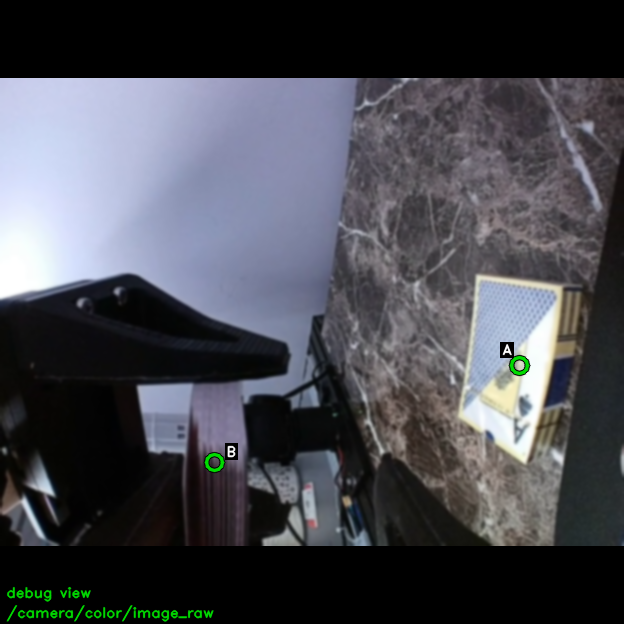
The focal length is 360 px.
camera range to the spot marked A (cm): 14.9
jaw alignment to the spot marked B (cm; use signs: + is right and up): -1.4, 2.7
